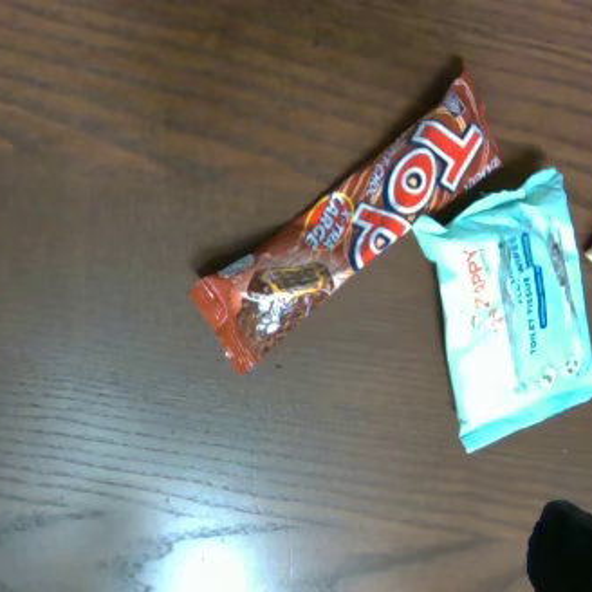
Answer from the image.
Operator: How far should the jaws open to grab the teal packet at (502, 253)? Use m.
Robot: 0.069 m.
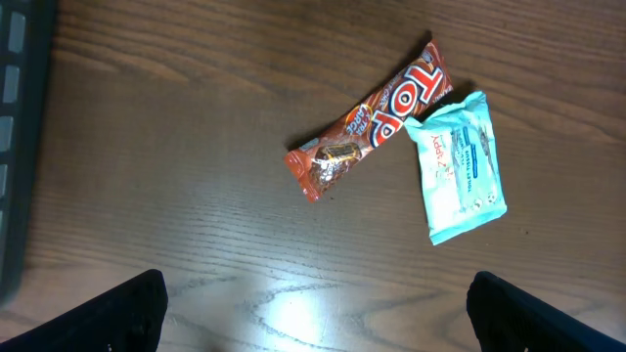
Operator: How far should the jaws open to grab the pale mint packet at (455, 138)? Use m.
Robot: 0.070 m.
